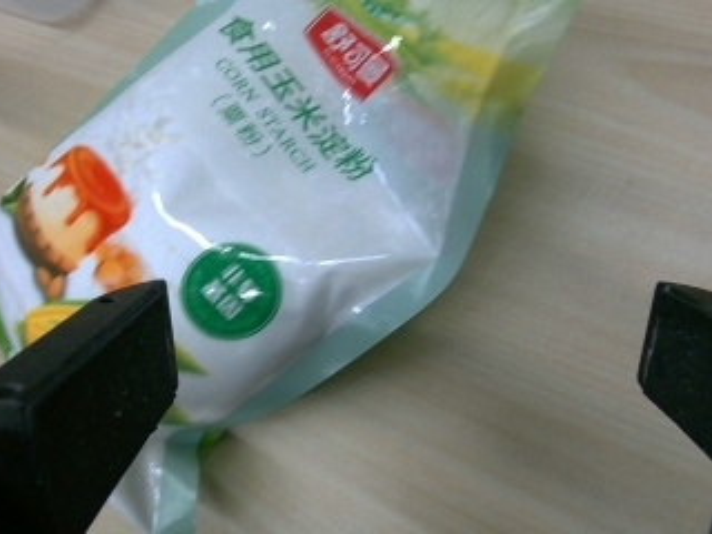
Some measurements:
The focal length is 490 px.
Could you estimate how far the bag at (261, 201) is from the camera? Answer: 5.4 inches, roughly.
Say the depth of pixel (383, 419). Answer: 5.9 inches from the camera.
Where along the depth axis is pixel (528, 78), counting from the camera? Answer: 6.5 inches from the camera.
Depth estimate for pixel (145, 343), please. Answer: Maybe 3.2 inches.
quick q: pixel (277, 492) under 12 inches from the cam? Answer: yes
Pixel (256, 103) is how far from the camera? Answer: 5.9 inches, roughly.
